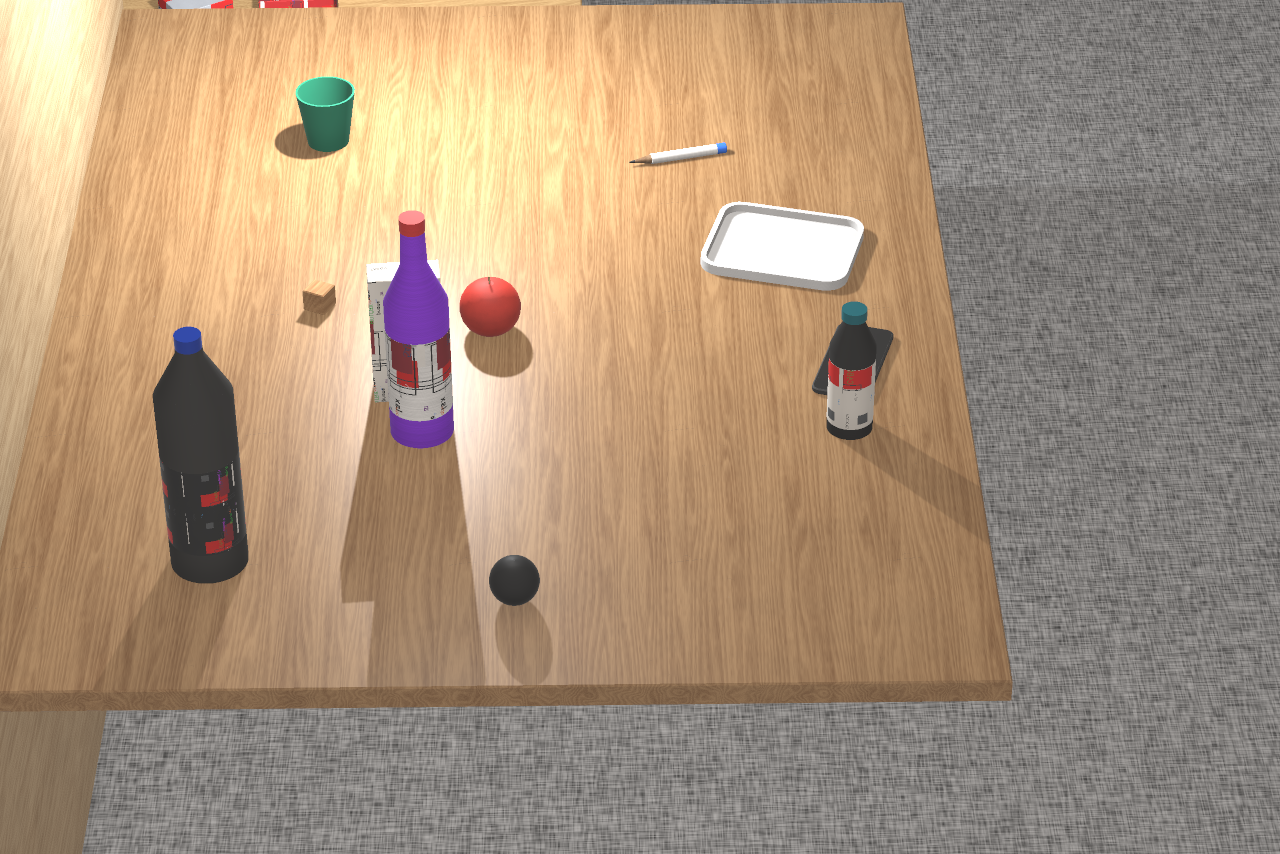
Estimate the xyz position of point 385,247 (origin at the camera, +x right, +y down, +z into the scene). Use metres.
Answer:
(-0.329, -0.232, 4.262)

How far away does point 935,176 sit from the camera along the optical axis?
5653 millimetres

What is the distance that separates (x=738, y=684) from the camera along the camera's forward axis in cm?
357.3

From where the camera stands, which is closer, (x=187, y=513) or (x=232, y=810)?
(x=187, y=513)

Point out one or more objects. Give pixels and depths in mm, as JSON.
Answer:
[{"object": "marker", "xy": [683, 153], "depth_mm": 4424}, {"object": "block", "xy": [319, 297], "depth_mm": 4123}]

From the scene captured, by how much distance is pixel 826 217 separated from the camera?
4.30 metres

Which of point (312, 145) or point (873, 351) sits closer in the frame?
point (873, 351)

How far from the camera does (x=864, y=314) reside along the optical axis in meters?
3.84

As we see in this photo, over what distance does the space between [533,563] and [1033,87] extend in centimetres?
248.9

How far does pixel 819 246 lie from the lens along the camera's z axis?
4.26 meters

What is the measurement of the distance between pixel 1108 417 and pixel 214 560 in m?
1.85

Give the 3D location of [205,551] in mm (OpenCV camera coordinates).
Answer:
(-485, 139, 3683)

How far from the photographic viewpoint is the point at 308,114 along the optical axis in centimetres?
441.2

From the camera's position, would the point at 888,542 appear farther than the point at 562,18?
No

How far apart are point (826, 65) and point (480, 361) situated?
851 millimetres

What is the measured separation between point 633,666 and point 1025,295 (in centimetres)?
193.6

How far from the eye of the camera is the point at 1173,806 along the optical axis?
4.39 meters

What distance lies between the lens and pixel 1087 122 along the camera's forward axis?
5.79 metres
